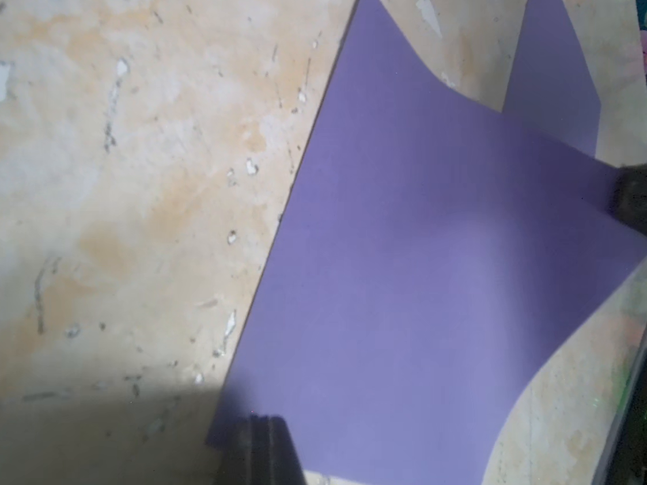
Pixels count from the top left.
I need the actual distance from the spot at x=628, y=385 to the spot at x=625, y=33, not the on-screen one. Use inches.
12.5 in.
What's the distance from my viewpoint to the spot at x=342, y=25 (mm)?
128 mm.
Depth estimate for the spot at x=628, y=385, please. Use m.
0.378 m.
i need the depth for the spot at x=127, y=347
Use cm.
7.9 cm.
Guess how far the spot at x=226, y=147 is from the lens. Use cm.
9.6 cm.
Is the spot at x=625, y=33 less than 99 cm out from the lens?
Yes.
